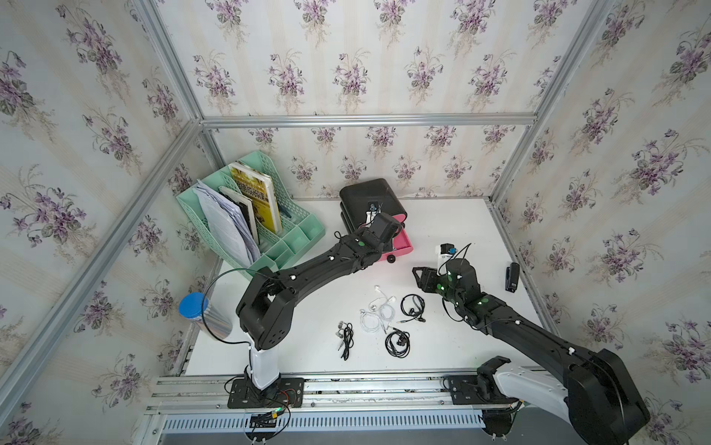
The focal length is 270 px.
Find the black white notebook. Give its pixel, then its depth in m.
(247, 205), 0.924 m
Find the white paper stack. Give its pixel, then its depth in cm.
(226, 219), 77.6 cm
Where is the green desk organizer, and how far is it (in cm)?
(241, 207), 92.9 cm
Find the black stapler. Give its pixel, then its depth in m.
(512, 272), 0.956 m
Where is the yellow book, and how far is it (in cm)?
(259, 187), 92.8 cm
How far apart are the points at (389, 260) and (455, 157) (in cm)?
53.4
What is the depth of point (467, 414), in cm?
72.0
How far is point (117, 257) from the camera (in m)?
0.610
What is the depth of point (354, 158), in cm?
112.1
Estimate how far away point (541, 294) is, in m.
0.987
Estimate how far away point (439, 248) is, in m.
0.784
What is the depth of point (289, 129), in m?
1.017
